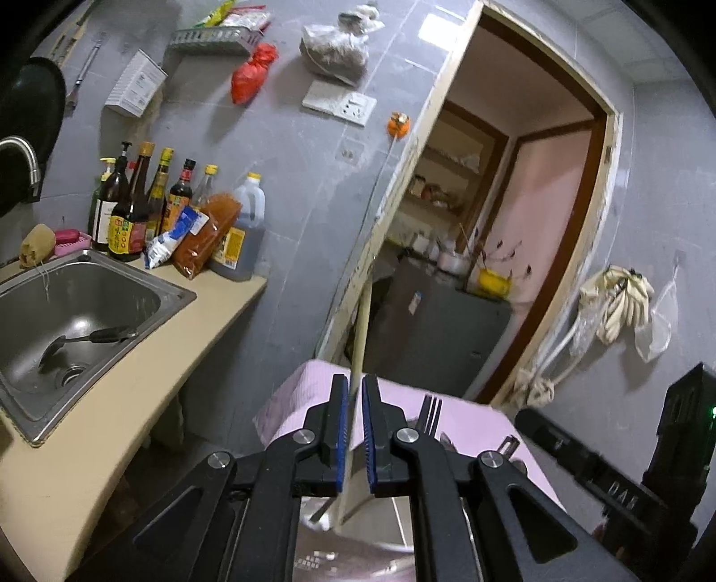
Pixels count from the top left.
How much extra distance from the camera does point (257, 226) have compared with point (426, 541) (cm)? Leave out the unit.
53.8
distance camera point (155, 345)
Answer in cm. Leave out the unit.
31.0
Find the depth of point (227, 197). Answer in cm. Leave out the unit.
55.3
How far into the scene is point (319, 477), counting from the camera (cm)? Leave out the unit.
6.8
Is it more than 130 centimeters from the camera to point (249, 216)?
no
